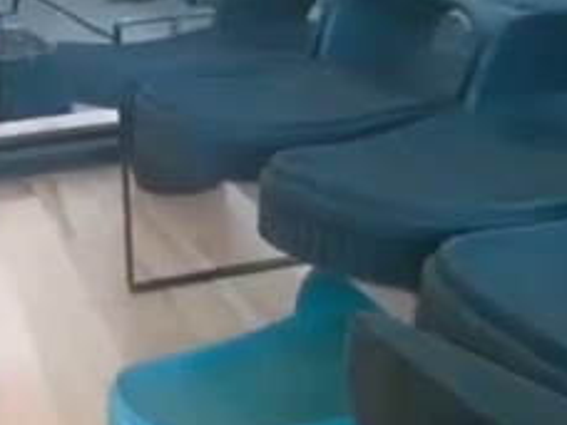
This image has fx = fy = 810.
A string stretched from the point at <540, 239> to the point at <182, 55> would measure 9.0 in.
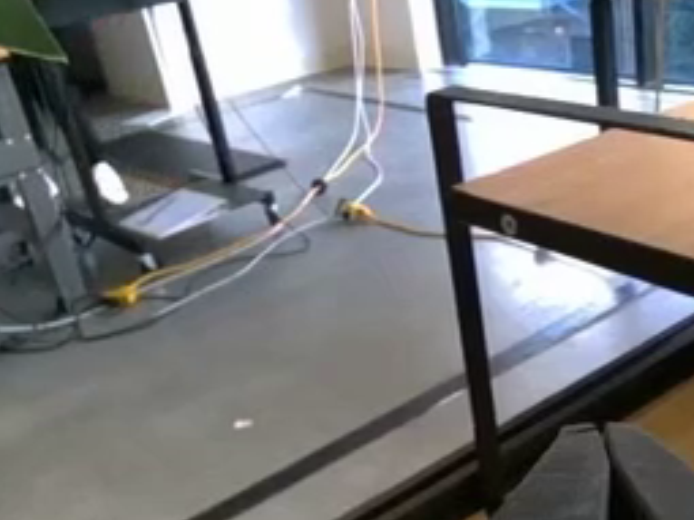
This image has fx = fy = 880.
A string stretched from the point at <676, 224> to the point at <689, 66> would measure 136.5 in.
